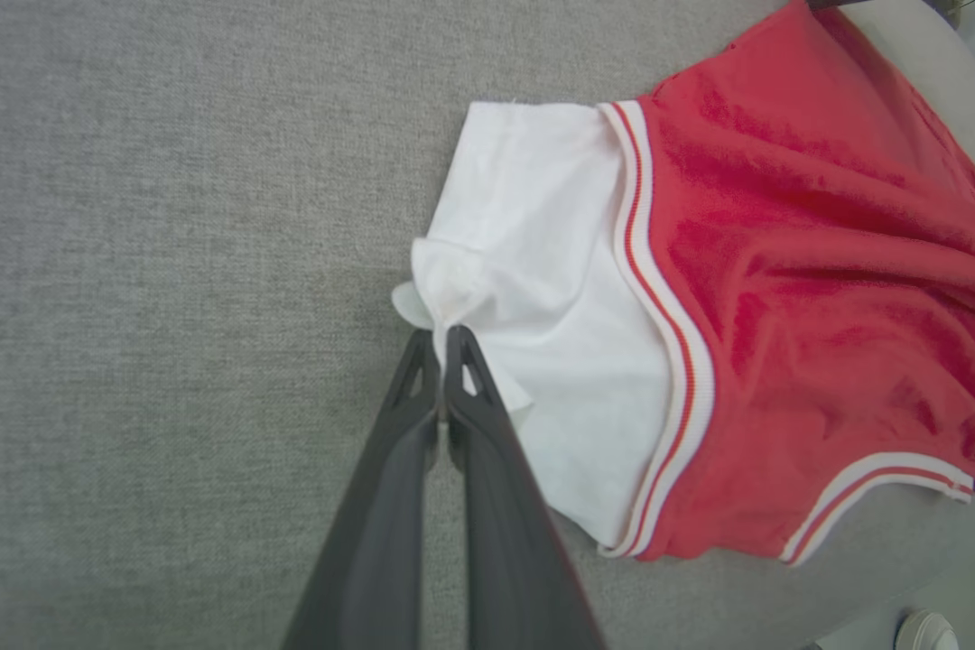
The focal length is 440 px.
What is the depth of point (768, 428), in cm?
16.3
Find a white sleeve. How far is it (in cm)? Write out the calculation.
Position in the image: (535, 272)
Edge pixels: (479, 102), (574, 522)
Span in pixels = √((574 − 479)² + (522 − 102)²) = 431 px
Real span ≈ 14.2 cm
Depth = focal length × real span / span in pixels = 440 × 14.2 / 431 = 14.5 cm
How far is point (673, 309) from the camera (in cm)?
15.0
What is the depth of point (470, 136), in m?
0.144
